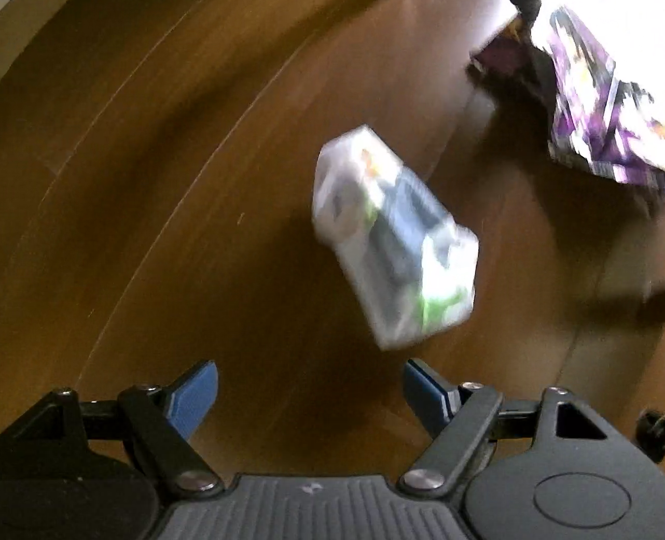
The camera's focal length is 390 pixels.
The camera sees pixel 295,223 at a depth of 227 mm.
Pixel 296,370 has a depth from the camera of 213 mm.
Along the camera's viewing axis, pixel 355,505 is 54 mm out.
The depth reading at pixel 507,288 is 212 mm.
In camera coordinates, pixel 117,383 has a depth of 217 mm.
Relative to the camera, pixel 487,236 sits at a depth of 218 mm.
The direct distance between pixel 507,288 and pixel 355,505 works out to 189 mm.
